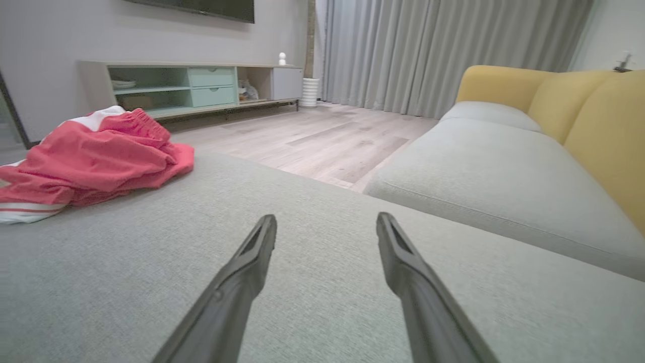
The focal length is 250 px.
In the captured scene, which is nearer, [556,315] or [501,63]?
[556,315]

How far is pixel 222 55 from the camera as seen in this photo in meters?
2.38

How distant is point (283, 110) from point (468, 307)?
313.5cm

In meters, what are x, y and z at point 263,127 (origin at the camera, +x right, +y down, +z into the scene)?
(-0.540, -0.681, 2.270)

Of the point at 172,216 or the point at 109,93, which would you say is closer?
the point at 172,216

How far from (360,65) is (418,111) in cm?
105.5

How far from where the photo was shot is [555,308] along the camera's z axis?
0.727 feet

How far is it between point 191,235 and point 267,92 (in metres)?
2.67

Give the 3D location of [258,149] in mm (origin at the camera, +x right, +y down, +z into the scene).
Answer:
(-445, -357, 1712)

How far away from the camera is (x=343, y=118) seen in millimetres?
2902

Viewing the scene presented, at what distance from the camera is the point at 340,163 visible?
160.1 centimetres

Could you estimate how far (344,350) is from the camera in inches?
7.05

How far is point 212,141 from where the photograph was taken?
1.80 metres

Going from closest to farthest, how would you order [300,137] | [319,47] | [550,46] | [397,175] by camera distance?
[397,175] < [300,137] < [550,46] < [319,47]

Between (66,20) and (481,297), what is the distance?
240.7 cm

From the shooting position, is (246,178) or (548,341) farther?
(246,178)

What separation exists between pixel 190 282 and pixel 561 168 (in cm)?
93.4

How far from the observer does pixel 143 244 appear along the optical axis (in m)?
0.27

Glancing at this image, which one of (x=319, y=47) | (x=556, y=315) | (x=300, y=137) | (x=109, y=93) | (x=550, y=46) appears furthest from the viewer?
(x=319, y=47)

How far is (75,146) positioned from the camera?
1.062 feet

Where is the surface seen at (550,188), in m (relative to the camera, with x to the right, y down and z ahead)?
(0.508, -0.030, 0.540)

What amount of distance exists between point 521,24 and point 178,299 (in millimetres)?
3736

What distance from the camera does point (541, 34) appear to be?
2.45 meters
